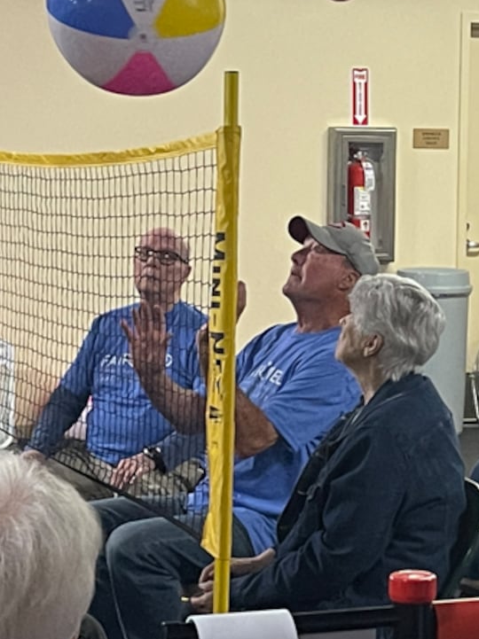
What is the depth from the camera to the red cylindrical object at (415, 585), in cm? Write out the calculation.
Opposite edges: (388, 587), (437, 587)
Actual size parallel to the image plane ≈ 7.2 cm
Size in pixels = 437 - 388 = 49 px
Focal length ≈ 1640 px
Distance from the camera = focal length · actual size / size in pixels = 1640 · 7.2 / 49 = 241.0 cm
